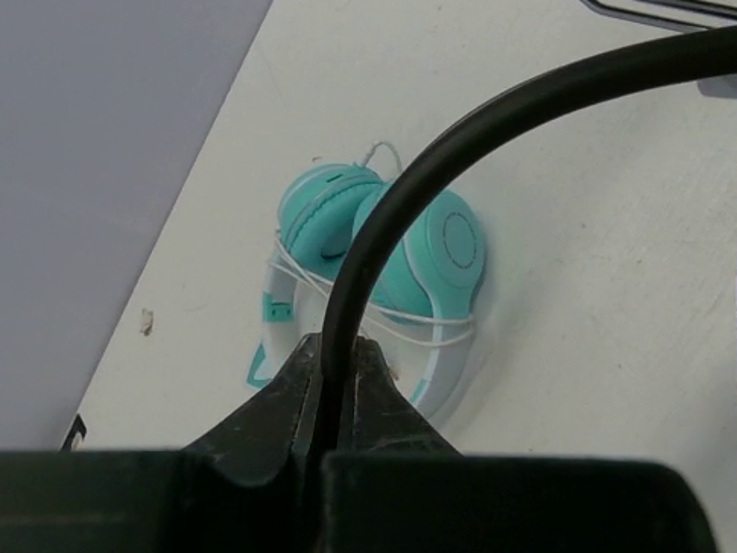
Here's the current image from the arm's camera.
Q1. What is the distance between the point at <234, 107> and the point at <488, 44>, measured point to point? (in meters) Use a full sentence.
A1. The point at <234, 107> and the point at <488, 44> are 0.282 m apart.

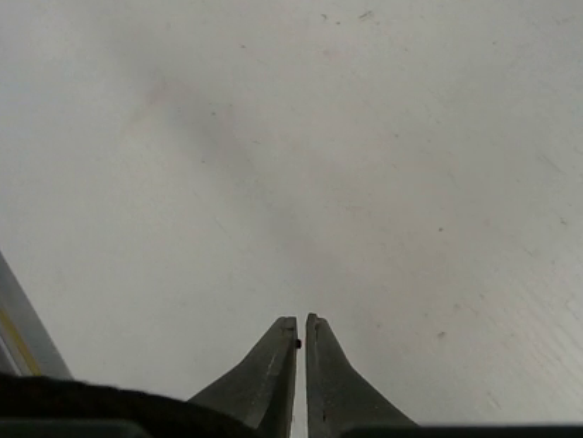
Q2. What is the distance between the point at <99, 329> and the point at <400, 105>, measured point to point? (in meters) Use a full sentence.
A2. The point at <99, 329> and the point at <400, 105> are 0.164 m apart.

